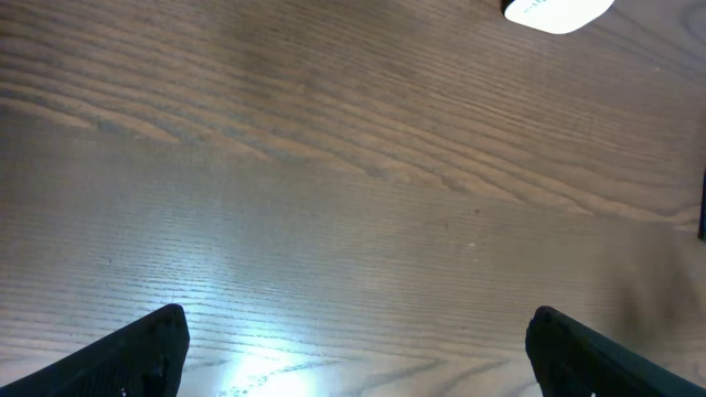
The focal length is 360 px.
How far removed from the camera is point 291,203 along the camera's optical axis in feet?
1.054

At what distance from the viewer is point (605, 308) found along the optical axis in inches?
17.32

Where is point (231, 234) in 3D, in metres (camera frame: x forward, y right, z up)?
(0.309, -0.108, -0.030)

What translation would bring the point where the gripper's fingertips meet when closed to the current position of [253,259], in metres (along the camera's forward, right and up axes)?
(0.221, -0.090, -0.019)

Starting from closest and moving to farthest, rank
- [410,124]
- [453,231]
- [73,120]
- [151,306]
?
[73,120] → [151,306] → [410,124] → [453,231]

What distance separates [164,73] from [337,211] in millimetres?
182

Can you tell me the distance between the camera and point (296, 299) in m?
0.330

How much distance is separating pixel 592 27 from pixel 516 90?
0.127m

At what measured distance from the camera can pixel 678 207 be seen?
462 mm

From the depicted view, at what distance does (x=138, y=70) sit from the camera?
27.9 centimetres

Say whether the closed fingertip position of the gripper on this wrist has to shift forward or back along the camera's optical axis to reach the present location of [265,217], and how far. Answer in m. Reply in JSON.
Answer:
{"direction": "forward", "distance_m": 0.221}

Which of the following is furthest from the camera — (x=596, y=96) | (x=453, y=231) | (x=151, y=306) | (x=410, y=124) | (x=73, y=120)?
(x=596, y=96)

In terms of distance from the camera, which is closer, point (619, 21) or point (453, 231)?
point (453, 231)

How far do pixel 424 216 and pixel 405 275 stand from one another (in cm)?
6.1

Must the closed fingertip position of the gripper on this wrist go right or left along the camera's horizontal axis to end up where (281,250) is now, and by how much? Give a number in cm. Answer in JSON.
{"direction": "left", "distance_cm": 6.6}

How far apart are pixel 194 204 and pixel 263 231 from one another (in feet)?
0.199

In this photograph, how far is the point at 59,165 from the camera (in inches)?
10.60

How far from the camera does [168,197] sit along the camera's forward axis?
0.960ft

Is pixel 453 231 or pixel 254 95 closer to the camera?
pixel 254 95

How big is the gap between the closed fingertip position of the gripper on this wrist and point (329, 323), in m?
0.261

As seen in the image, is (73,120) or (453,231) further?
(453,231)

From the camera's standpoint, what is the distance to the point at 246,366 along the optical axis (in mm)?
322

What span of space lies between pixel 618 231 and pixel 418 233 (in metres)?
0.270

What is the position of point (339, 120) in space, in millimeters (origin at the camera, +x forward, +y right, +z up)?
(327, -16, 72)

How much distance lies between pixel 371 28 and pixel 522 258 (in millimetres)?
290

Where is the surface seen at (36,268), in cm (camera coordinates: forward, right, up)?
(27.1, -24.4, -5.3)

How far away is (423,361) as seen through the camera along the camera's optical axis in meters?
0.374
